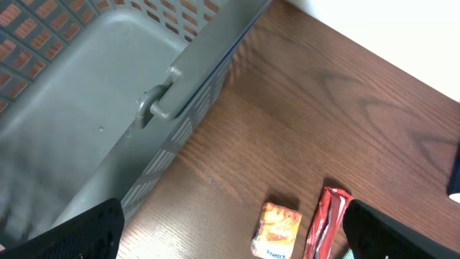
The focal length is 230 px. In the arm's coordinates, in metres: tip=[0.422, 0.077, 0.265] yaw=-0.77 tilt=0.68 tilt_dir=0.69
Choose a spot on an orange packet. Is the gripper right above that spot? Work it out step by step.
Orange packet: pixel (272, 244)
Where the gripper would land: (215, 190)
Gap right in the image: about 0.079 m
Gap up in the image: about -0.071 m
Image right, in the arm's axes = (cos(yaw), sin(yaw)) = (cos(-0.77), sin(-0.77)) = (0.718, -0.696)
Image up, in the arm's axes = (-sin(yaw), cos(yaw)) = (0.696, 0.718)
Move = gap right * image right + gap up * image up = 0.079 * (0.718, -0.696) + (-0.071) * (0.696, 0.718) = (0.007, -0.106) m
Target = tip + move = (0.422, 0.077) + (0.007, -0.106) = (0.429, -0.029) m
Distance to move = sqrt(0.007^2 + (-0.106)^2) = 0.106 m
Lined up (within 0.02 m)? 0.106 >= 0.02, so no
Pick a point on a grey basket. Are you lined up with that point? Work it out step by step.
Grey basket: pixel (111, 86)
Where the gripper would land: (215, 190)
Gap right in the image: about -0.155 m
Gap up in the image: about 0.145 m
Image right, in the arm's axes = (cos(yaw), sin(yaw)) = (cos(-0.77), sin(-0.77)) = (0.718, -0.696)
Image up, in the arm's axes = (-sin(yaw), cos(yaw)) = (0.696, 0.718)
Move = gap right * image right + gap up * image up = -0.155 * (0.718, -0.696) + 0.145 * (0.696, 0.718) = (-0.010, 0.212) m
Target = tip + move = (0.422, 0.077) + (-0.010, 0.212) = (0.412, 0.289) m
Distance to move = sqrt((-0.010)^2 + 0.212^2) = 0.212 m
Lined up (within 0.02 m)? 0.212 >= 0.02, so no
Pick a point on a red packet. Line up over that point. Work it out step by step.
Red packet: pixel (336, 198)
Where the gripper would land: (215, 190)
Gap right in the image: about 0.179 m
Gap up in the image: about -0.010 m
Image right, in the arm's axes = (cos(yaw), sin(yaw)) = (cos(-0.77), sin(-0.77)) = (0.718, -0.696)
Image up, in the arm's axes = (-sin(yaw), cos(yaw)) = (0.696, 0.718)
Move = gap right * image right + gap up * image up = 0.179 * (0.718, -0.696) + (-0.010) * (0.696, 0.718) = (0.122, -0.132) m
Target = tip + move = (0.422, 0.077) + (0.122, -0.132) = (0.544, -0.055) m
Distance to move = sqrt(0.122^2 + (-0.132)^2) = 0.180 m
Lined up to begin with (within 0.02 m)? 0.180 >= 0.02, so no
